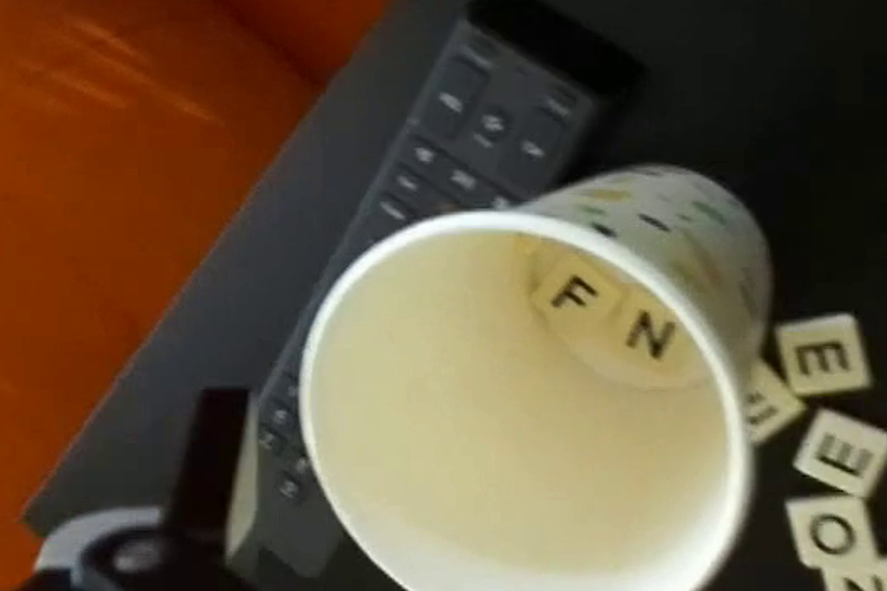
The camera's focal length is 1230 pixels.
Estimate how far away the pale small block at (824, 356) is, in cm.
29.3
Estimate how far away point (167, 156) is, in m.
0.746
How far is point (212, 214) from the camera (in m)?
0.734
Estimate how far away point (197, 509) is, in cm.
12.5
